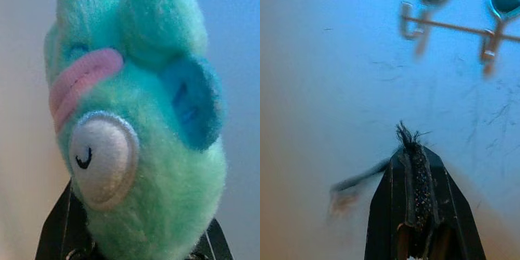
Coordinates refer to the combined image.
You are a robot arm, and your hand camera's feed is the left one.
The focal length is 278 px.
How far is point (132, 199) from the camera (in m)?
0.059
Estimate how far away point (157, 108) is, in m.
0.060
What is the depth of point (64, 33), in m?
0.073
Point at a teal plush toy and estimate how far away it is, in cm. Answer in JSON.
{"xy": [135, 125], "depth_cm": 6.0}
